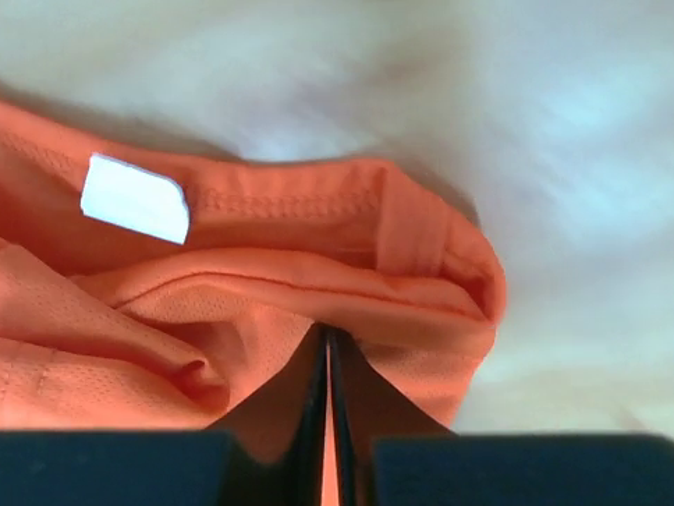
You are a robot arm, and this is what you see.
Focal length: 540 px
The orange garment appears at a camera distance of 0.135 metres.
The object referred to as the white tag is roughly 0.027 metres long.
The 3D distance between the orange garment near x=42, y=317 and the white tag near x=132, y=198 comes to 0.038 metres.
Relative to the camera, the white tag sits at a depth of 0.132 metres.
